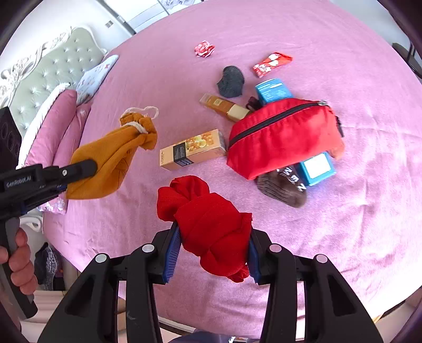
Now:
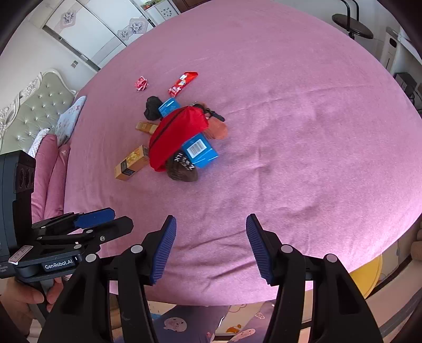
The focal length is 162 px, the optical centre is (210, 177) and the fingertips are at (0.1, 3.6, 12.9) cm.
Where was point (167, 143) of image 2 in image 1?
[276, 143]
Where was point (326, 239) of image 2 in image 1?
[388, 286]
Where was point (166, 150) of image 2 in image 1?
[273, 154]
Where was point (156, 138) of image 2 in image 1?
[252, 129]
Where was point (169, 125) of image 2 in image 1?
[283, 118]
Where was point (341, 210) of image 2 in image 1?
[405, 261]
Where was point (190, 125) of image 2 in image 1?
[325, 133]
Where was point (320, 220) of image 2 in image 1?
[391, 268]
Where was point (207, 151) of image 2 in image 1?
[328, 174]
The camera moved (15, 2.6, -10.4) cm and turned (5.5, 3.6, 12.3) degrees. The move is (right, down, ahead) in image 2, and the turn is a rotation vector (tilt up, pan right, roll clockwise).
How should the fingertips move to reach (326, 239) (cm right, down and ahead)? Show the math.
In image 1: (388, 286)
Lens distortion: too large to triangulate
Estimated depth: about 19.1 cm
Right of the camera: about 18.3 cm
Down from the camera: about 9.8 cm
Offset = (right, down, depth) - fingertips = (18.3, 9.8, 19.1) - (0.1, 3.6, 12.9) = (18.2, 6.2, 6.2) cm
Between the fingers? no
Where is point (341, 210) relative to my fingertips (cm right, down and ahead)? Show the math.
In image 1: (405, 261)
Lens distortion: too large to triangulate
Estimated depth: about 19.1 cm
Right of the camera: about 21.1 cm
Down from the camera: about 5.3 cm
Offset = (right, down, depth) - fingertips = (21.1, 5.3, 19.1) - (0.1, 3.6, 12.9) = (21.0, 1.7, 6.2) cm
Between the fingers? no
